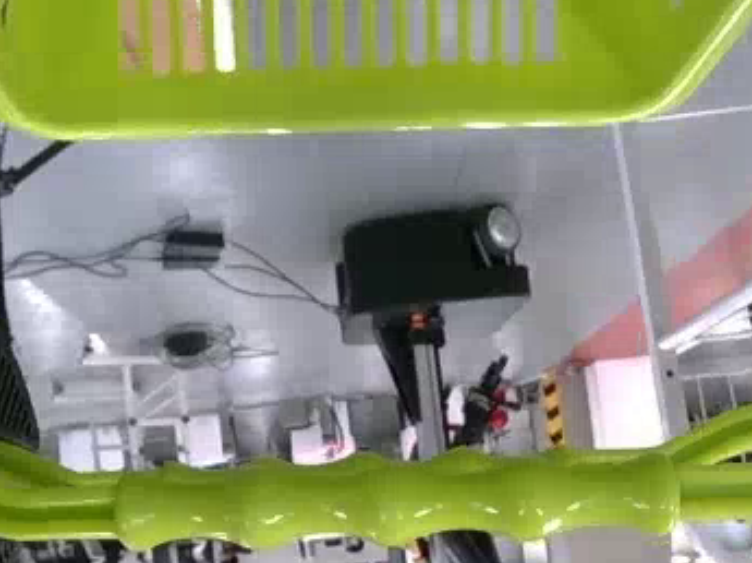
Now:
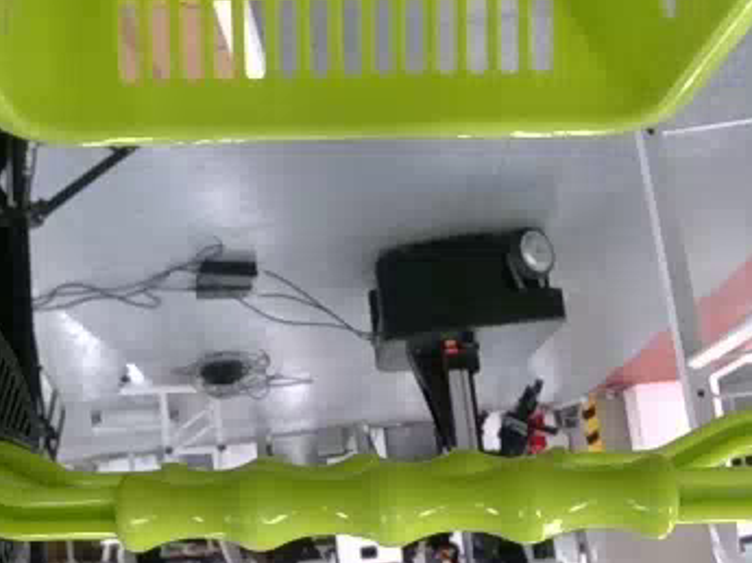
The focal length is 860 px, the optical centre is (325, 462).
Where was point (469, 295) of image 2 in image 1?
[436, 270]
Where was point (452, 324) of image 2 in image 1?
[419, 298]
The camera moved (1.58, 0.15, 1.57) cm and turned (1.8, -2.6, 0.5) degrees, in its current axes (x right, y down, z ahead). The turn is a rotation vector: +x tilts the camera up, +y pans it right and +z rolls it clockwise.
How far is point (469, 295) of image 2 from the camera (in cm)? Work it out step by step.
Same point in image 1: (436, 270)
Lens distortion: small
Corrected for the turn = (436, 270) rotated by (-1.8, 2.6, -0.5) degrees = (474, 296)
Disparity in x = 474 − 469 = 5 px, too small to triangulate
Depth by eye ≈ 266.6 cm
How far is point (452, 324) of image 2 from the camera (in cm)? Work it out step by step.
Same point in image 1: (419, 298)
Lens distortion: small
Corrected for the turn = (419, 298) rotated by (-1.8, 2.6, -0.5) degrees = (457, 324)
Disparity in x = 457 − 452 = 5 px, too small to triangulate
Depth by eye ≈ 265.6 cm
